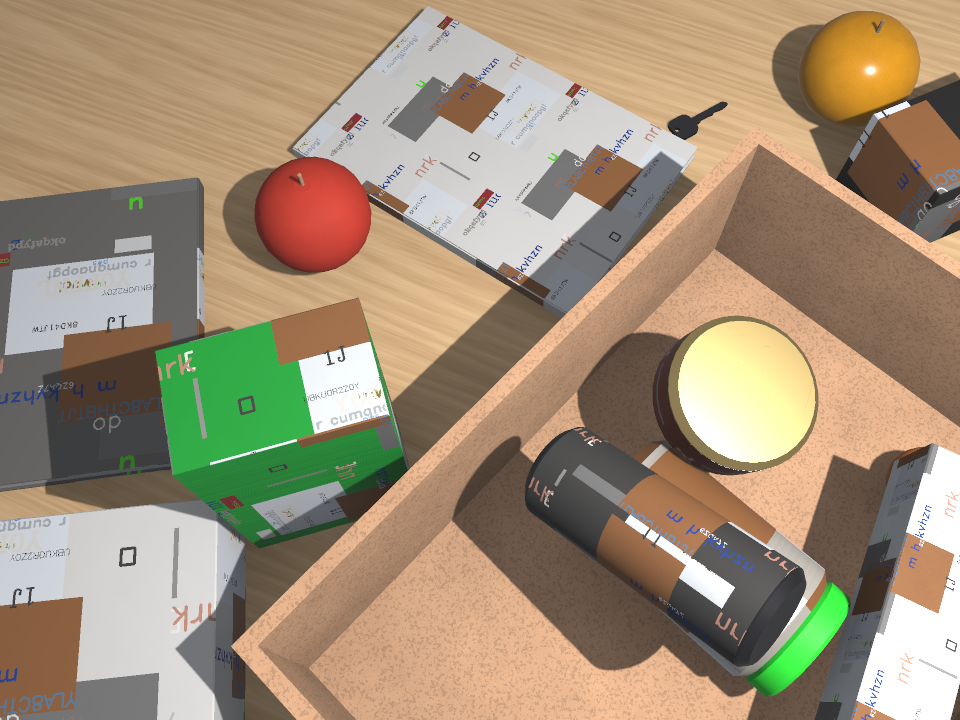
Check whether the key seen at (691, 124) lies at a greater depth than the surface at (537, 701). yes
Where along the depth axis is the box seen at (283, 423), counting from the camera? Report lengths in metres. approx. 0.410 metres
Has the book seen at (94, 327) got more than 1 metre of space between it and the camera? no
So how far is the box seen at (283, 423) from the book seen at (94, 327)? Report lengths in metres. approx. 0.256 metres
